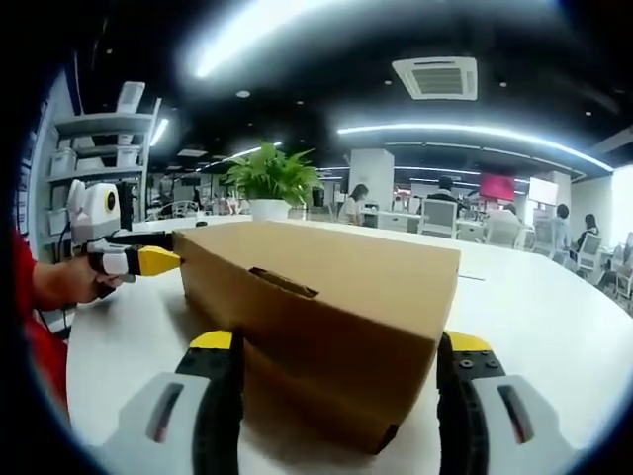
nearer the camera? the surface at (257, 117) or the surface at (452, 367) The surface at (452, 367)
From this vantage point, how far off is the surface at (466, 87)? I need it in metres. 1.60 meters
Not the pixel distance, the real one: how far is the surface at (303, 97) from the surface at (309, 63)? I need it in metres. 0.87 meters
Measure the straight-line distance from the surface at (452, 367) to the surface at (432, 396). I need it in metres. 0.08 meters
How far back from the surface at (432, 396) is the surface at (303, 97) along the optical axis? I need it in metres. 2.58 meters
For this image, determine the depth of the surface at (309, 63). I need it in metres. 1.84 meters
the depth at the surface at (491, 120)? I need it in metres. 2.24 meters
